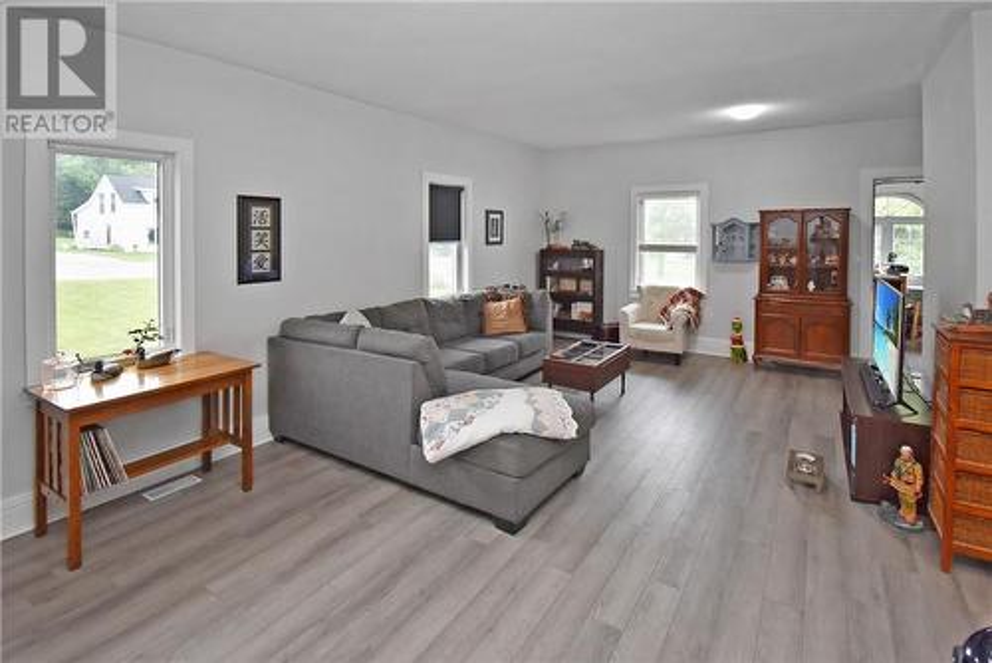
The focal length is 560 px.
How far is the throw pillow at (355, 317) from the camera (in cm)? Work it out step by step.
Edges: (339, 321), (371, 324)
Real span ≈ 24.9 cm
Span in the image = √((371 − 339)² + (324 − 321)²) = 32 px
Depth = focal length × real span ÷ span in the image = 560 × 24.9 ÷ 32 = 435.8 cm
